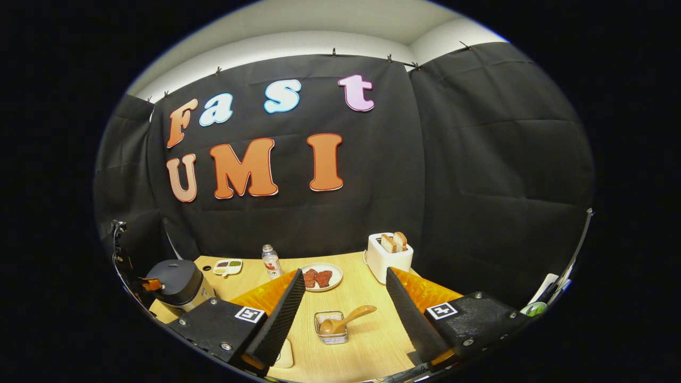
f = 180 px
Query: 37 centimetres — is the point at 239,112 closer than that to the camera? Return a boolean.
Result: false
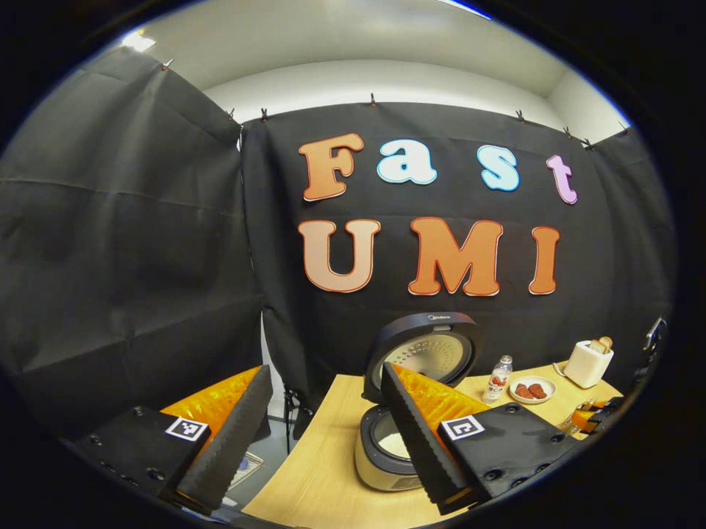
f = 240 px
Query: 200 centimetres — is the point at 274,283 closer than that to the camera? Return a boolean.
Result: true
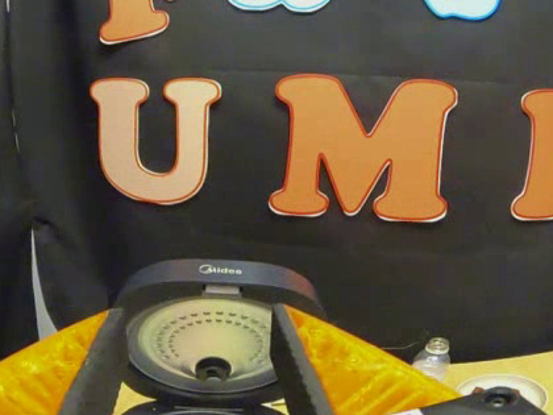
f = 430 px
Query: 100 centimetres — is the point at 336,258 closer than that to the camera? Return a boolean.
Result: true
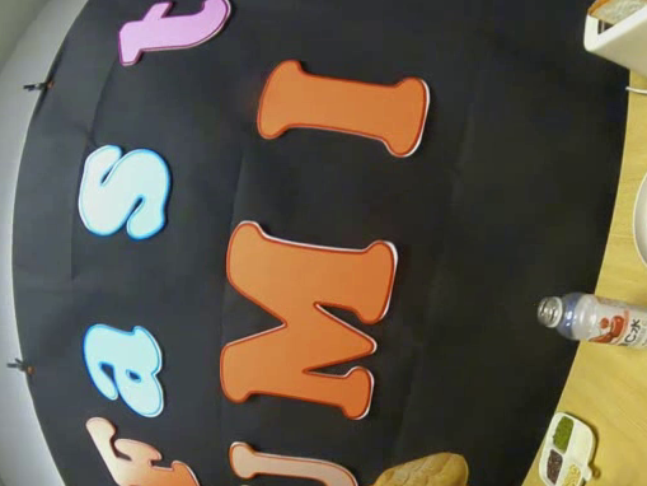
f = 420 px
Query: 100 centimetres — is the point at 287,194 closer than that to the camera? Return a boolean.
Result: true
